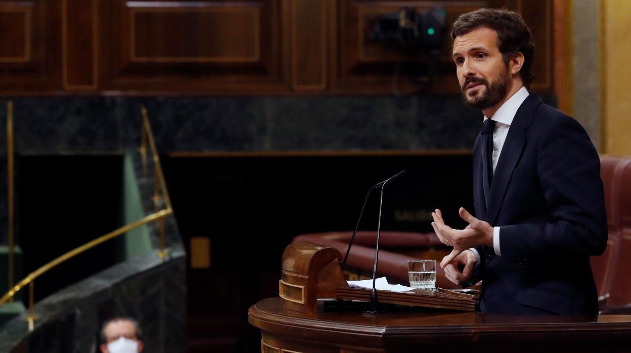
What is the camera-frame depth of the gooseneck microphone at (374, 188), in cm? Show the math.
Opposite edges: (405, 170), (375, 267)
Real size parallel to the image plane: about 26.1 cm
Size in pixels = sqrt((405 - 375)^2 + (267 - 170)^2) = 102 px
Focal length: about 3770 px
Distance from the camera = focal length * real size / size in pixels = 3770 * 26.1 / 102 = 964.7 cm
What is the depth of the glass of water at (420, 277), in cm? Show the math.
Opposite edges: (422, 259), (422, 289)
Real size parallel to the image plane: about 7.8 cm
Size in pixels = 289 - 259 = 30 px
Distance from the camera = focal length * real size / size in pixels = 3770 * 7.8 / 30 = 980.2 cm
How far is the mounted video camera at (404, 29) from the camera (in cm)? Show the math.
Opposite edges: (371, 30), (447, 30)
Real size parallel to the image plane: about 36.4 cm
Size in pixels = 447 - 371 = 76 px
Distance from the camera = focal length * real size / size in pixels = 3770 * 36.4 / 76 = 1805.6 cm
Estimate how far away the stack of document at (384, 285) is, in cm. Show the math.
Opposite edges: (347, 281), (413, 288)
Real size parallel to the image plane: about 17.4 cm
Size in pixels = sqrt((413 - 347)^2 + (288 - 281)^2) = 66 px
Distance from the camera = focal length * real size / size in pixels = 3770 * 17.4 / 66 = 993.9 cm
